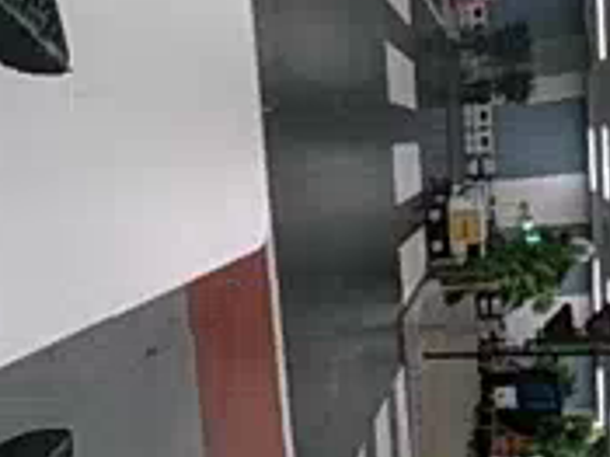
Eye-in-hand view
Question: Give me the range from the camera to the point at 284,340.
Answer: Somewhere near 347.5 centimeters.

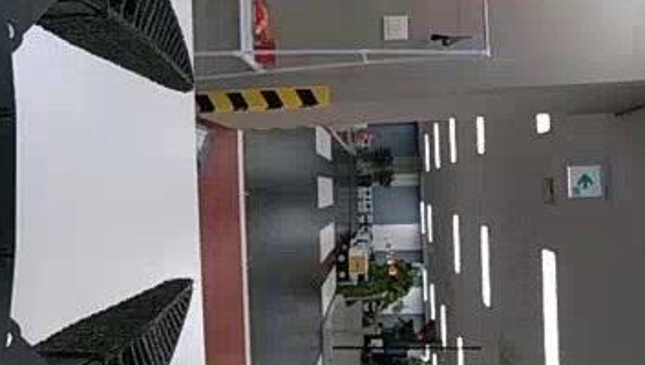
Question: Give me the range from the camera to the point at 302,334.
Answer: Somewhere near 497.1 centimeters.

